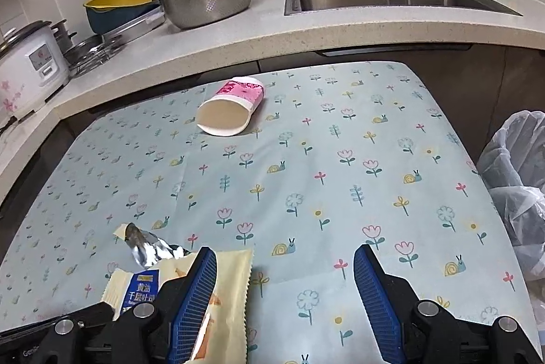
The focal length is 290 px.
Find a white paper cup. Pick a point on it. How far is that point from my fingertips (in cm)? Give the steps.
Where the fingertips would meet: at (286, 261), depth ≈ 12.9 cm
White paper cup: at (225, 115), depth ≈ 34.4 cm
Forward = object depth - fingertip depth = 34.4 - 12.9 = 21.5 cm
Right of the fingertips ≈ -7.4 cm
Down from the fingertips ≈ -11.8 cm
Distance = sqrt(forward^2 + right^2 + down^2) = sqrt(21.5^2 + (-7.4)^2 + (-11.8)^2) = 25.6 cm
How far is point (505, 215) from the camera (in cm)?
21.8
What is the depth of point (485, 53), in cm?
42.4
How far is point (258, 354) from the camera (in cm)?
17.5
